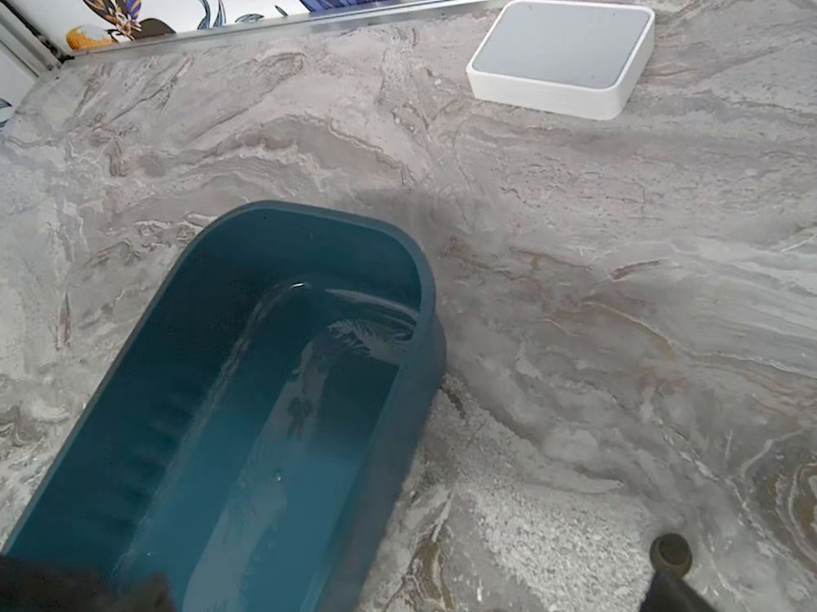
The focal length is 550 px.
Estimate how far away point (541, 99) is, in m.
0.354
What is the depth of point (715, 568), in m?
0.216
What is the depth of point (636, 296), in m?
0.280
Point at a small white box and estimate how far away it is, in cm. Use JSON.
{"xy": [558, 58], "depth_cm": 34.8}
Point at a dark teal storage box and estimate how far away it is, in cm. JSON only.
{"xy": [228, 472], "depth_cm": 31.2}
